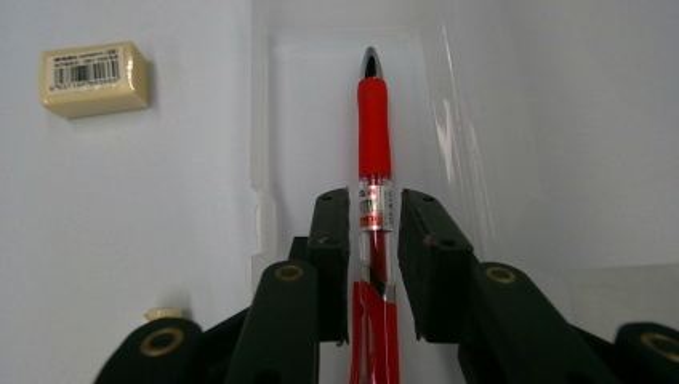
| nearest pick (the spot at (607, 37), the spot at (654, 250)) | The spot at (654, 250). |
| distance camera to the spot at (26, 45) | 14.2 cm. |
| the spot at (471, 64) observed depth | 14.8 cm. |
| camera-to-spot at (44, 31) distance | 14.4 cm. |
| the spot at (252, 82) range from camera | 14.2 cm. |
| the spot at (607, 37) distance from the spot at (44, 31) | 24.3 cm. |
| lens-to-spot at (287, 136) distance | 13.6 cm. |
